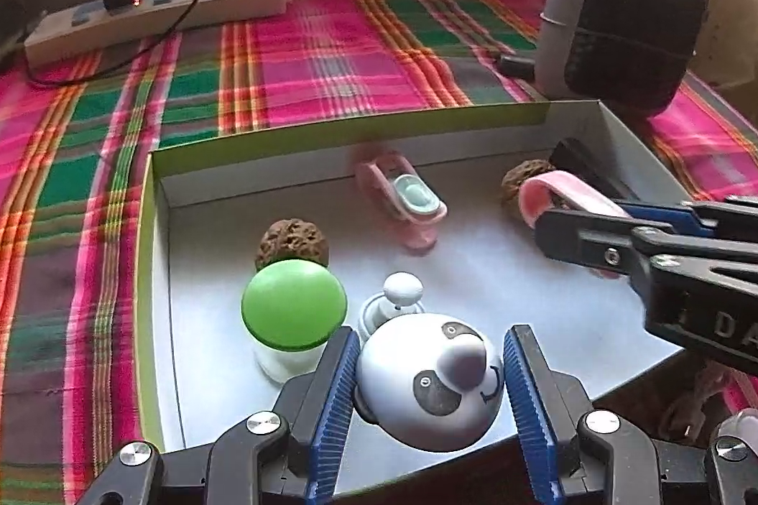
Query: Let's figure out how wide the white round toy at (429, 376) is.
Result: 38 mm
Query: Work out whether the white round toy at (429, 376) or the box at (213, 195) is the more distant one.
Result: the box
